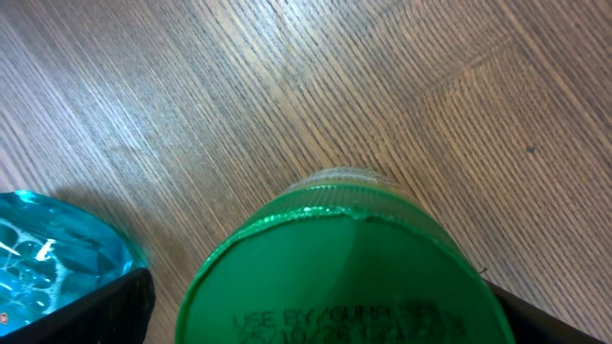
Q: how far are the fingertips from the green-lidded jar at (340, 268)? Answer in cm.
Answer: 4.4
